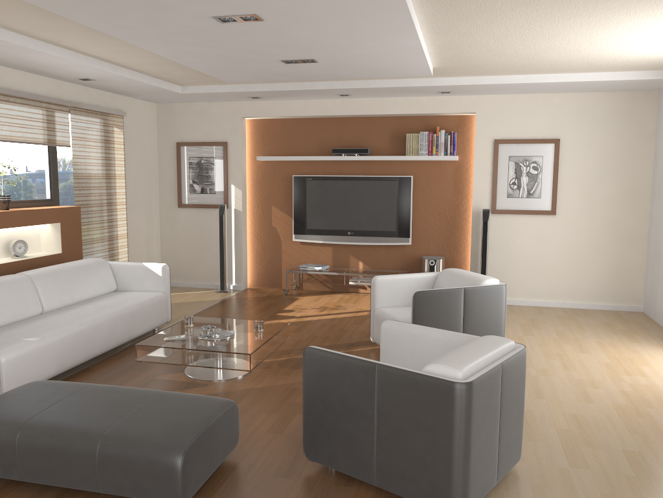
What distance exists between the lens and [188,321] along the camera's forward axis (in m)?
4.70

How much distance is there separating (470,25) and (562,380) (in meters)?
2.71

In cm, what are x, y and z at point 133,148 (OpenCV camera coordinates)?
(-253, -128, 732)

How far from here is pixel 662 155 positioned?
6189mm

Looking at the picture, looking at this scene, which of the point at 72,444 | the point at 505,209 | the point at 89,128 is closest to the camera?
the point at 72,444

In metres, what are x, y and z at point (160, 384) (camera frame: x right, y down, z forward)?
(-1.26, 1.00, 4.24)

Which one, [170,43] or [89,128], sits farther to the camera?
[89,128]

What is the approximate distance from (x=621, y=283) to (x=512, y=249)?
129 cm

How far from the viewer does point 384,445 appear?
2.69 m

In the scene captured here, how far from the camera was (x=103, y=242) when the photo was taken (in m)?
6.76

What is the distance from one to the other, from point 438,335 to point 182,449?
150 cm

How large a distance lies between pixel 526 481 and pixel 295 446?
1247 millimetres

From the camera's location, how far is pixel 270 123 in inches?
304

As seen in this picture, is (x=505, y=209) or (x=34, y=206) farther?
(x=505, y=209)

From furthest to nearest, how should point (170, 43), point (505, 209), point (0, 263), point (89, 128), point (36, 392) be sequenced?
point (505, 209) → point (89, 128) → point (0, 263) → point (170, 43) → point (36, 392)

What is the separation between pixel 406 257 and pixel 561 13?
4.14m

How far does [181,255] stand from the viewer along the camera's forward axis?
799cm

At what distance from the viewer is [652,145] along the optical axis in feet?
21.2

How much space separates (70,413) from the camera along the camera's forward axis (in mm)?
2849

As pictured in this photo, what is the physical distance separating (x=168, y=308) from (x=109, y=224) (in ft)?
5.70

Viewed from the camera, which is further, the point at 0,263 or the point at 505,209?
the point at 505,209

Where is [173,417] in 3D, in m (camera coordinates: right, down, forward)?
(-0.78, 0.82, 2.82)

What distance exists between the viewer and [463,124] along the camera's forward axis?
7157 mm
